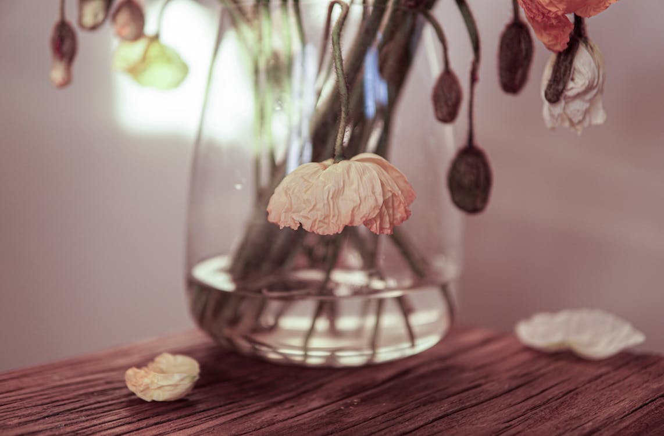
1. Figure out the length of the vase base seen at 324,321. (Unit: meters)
0.09 meters.
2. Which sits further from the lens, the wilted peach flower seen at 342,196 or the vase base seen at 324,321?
The vase base sits farther back.
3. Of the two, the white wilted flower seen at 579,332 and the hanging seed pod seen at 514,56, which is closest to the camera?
The hanging seed pod is closer to the camera.
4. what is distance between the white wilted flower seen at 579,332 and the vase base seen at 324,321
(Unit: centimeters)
Close to 12 centimeters.
